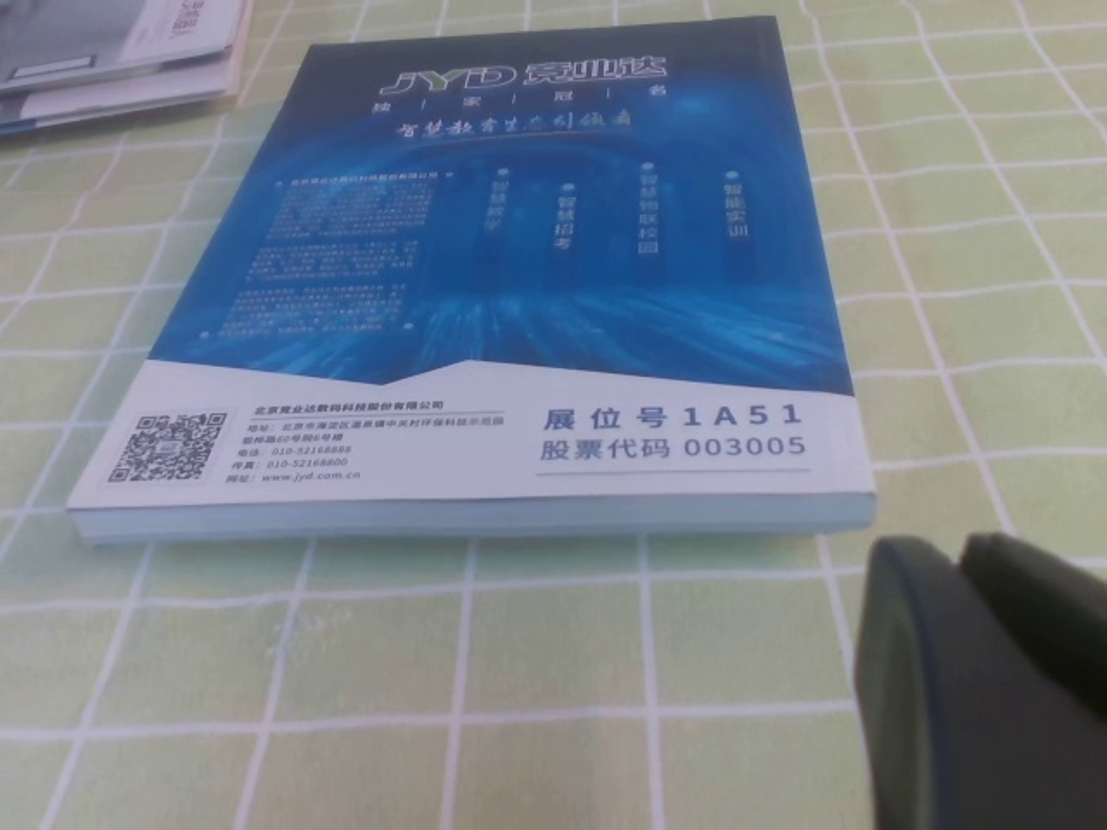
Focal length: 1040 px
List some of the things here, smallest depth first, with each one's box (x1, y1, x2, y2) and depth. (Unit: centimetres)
blue and white book: [69, 17, 875, 541], 33.5 cm
white magazine: [0, 36, 246, 133], 51.3 cm

